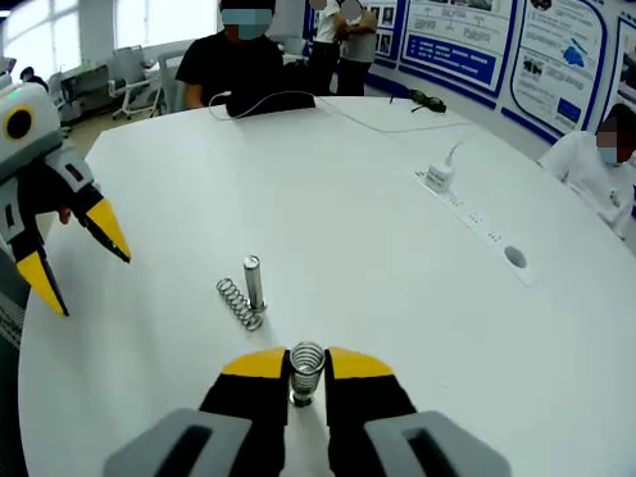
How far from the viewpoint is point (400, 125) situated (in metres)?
0.627

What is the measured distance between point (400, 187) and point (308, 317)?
0.846 feet

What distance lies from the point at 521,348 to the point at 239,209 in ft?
1.165

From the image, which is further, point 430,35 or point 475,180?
point 430,35

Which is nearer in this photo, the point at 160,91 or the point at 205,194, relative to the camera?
the point at 205,194

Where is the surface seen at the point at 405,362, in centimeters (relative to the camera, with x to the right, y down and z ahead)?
(7.1, 10.1, 19.5)

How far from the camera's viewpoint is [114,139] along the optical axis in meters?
0.461

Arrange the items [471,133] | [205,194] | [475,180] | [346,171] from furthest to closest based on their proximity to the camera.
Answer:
[471,133] → [475,180] → [346,171] → [205,194]

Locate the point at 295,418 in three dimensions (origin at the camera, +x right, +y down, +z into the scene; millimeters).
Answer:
(-14, 125, 156)

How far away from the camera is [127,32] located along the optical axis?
245.3 centimetres

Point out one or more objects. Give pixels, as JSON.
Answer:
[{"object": "spring", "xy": [304, 371]}]

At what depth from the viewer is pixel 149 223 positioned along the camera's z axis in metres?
0.278

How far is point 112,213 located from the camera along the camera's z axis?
14.6cm

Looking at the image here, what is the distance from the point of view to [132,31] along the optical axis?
2486 millimetres

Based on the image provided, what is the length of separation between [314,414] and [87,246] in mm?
302

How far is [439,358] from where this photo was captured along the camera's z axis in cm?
19.7

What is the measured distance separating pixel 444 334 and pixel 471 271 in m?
0.099

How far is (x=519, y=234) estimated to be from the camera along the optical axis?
34.0 centimetres
